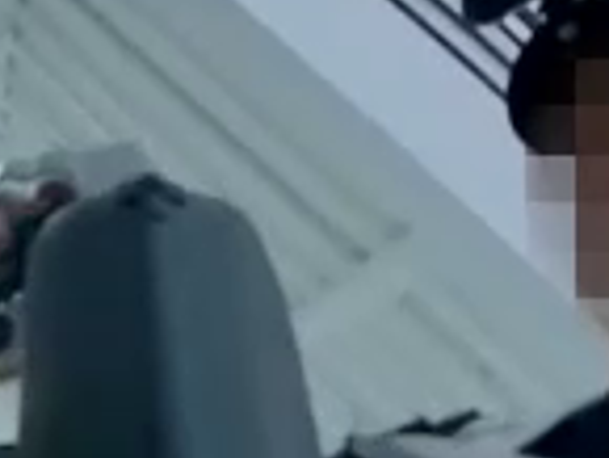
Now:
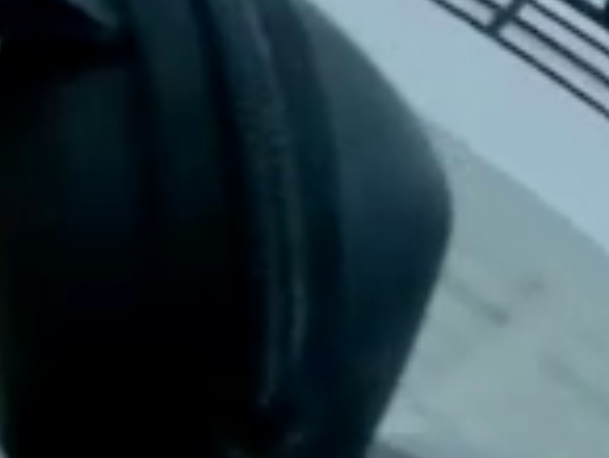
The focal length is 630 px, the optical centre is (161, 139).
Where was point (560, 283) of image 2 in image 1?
[417, 223]
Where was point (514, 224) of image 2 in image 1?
[381, 172]
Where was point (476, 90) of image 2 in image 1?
[354, 37]
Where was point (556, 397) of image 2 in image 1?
[407, 327]
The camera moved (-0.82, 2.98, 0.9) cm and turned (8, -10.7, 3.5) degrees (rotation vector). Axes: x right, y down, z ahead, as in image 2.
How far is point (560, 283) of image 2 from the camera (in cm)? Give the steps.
Same point in image 1: (417, 223)
Lens distortion: too large to triangulate
Depth: about 155.6 cm
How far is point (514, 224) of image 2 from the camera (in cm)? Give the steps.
Same point in image 1: (381, 172)
Lens distortion: too large to triangulate
Depth: about 155.5 cm
